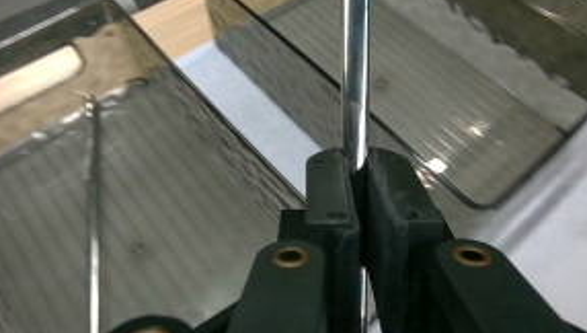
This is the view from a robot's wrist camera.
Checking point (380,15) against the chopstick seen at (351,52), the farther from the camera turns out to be point (380,15).
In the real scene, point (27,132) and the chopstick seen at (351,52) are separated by 314 mm, point to point.
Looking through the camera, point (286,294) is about 63 mm away.
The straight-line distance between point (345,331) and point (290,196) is 139 mm.
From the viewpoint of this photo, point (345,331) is 85 mm away.
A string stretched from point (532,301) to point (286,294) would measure 34 mm.
